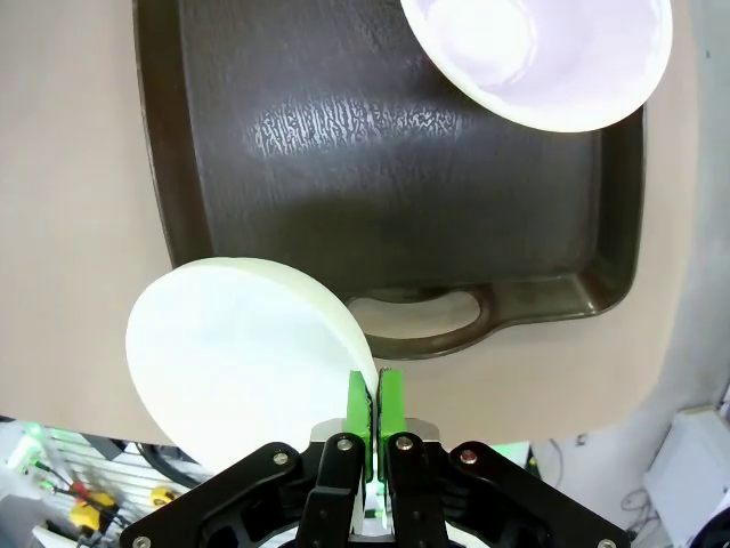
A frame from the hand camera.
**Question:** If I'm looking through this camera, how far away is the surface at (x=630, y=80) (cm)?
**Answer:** 11.5 cm

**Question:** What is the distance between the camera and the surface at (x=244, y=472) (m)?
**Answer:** 0.089 m

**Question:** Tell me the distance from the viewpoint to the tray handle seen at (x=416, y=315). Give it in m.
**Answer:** 0.267 m

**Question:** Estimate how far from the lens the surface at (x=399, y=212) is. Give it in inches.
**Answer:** 9.5 in

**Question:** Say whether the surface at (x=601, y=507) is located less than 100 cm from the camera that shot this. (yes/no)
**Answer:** No

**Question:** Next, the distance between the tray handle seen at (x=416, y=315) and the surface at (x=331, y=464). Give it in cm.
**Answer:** 18.1 cm

